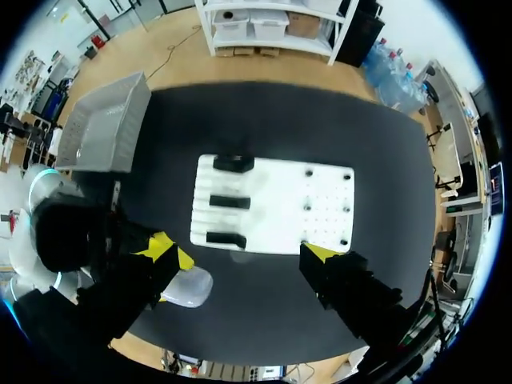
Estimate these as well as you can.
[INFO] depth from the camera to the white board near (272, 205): 28.1 centimetres.
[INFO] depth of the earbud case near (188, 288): 10.3 centimetres.
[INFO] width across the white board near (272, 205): 16.4 centimetres.
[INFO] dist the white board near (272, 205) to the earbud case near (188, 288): 20.3 centimetres.
